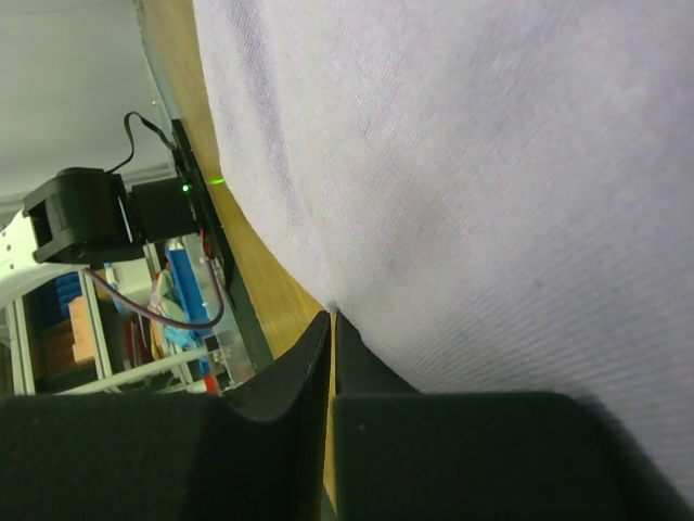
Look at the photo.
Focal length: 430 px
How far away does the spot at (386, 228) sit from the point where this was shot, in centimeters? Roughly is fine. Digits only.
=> 12
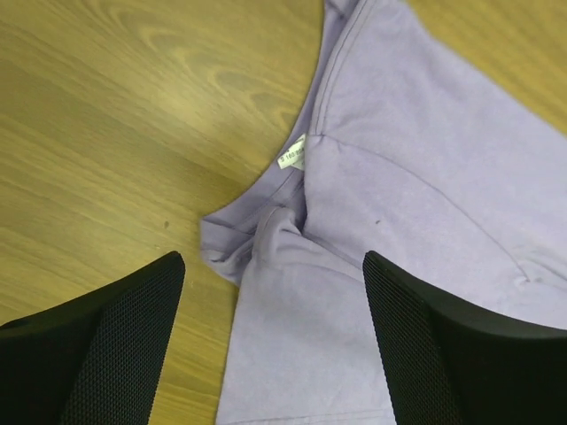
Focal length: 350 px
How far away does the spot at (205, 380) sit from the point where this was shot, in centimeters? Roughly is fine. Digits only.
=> 27
